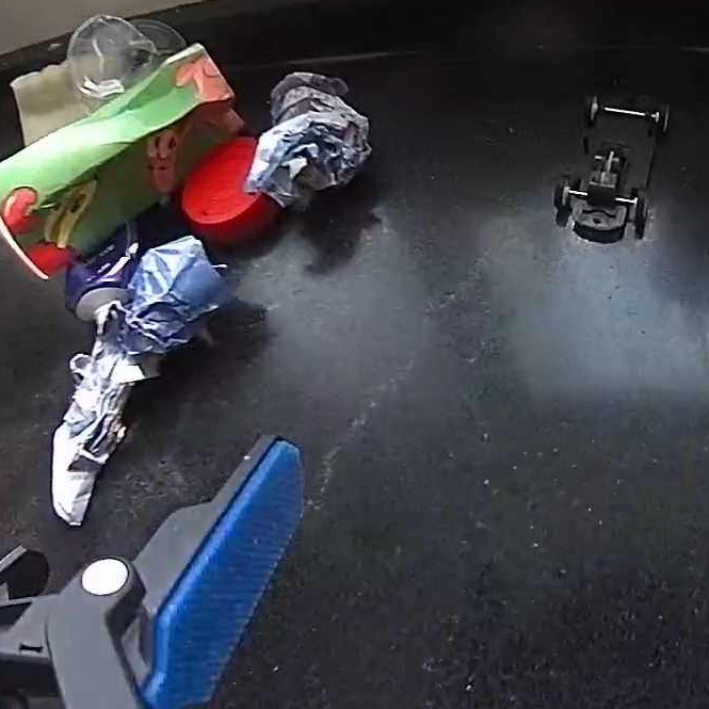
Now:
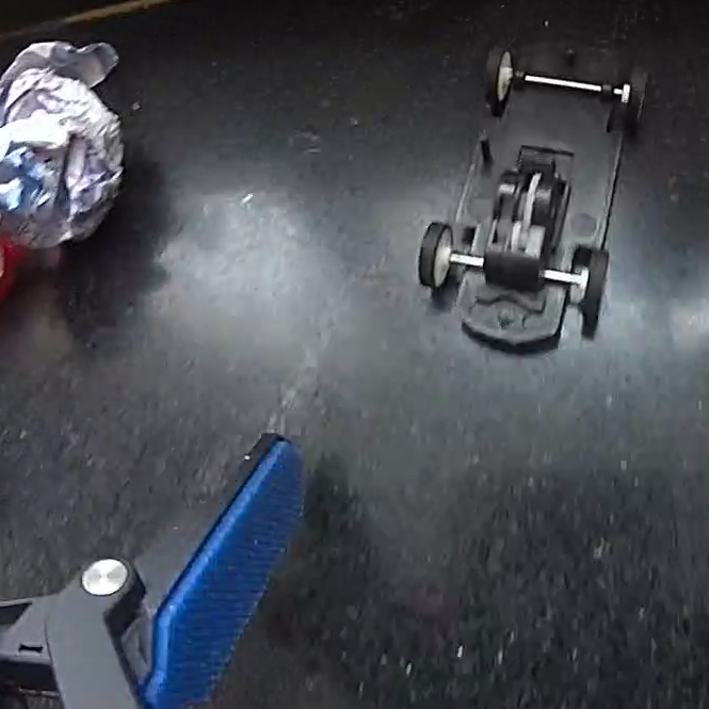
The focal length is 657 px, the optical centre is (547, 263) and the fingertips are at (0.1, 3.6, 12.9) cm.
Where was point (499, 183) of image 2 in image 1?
[593, 155]
